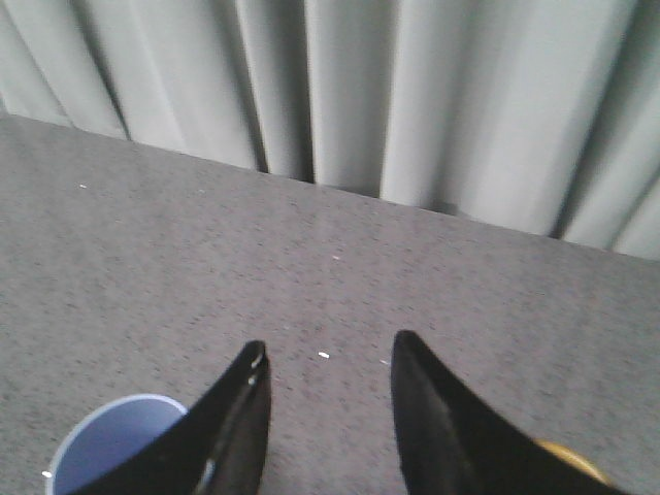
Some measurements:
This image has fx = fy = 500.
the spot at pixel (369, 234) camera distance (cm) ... 53
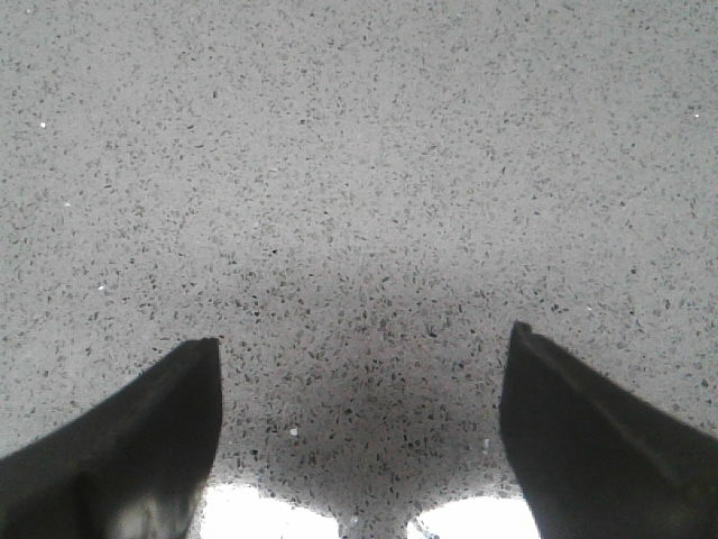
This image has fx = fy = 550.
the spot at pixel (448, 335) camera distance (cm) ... 25
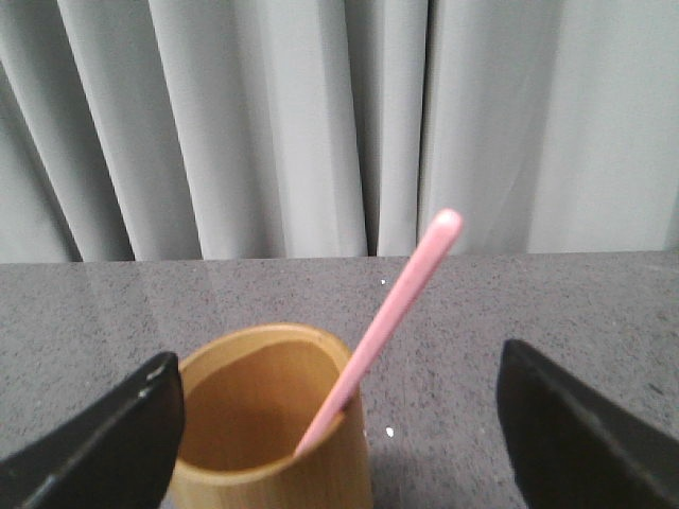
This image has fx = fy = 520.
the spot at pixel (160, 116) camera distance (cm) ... 54
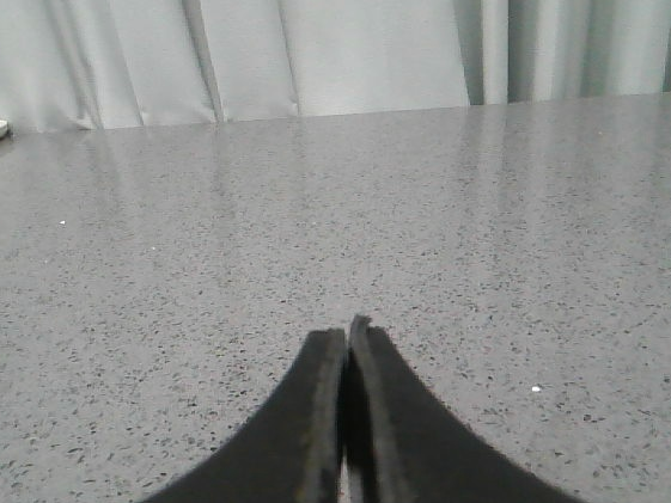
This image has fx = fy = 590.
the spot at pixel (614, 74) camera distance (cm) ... 63
